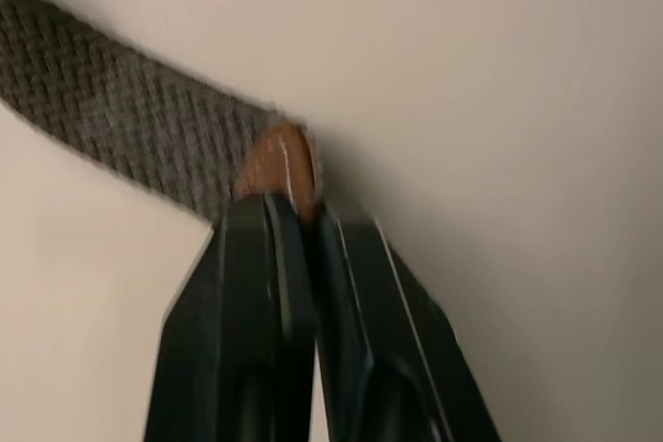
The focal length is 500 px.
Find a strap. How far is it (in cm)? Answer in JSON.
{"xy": [171, 132], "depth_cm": 12.4}
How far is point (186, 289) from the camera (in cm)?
6.7
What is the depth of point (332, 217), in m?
0.077
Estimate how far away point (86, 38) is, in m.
0.134
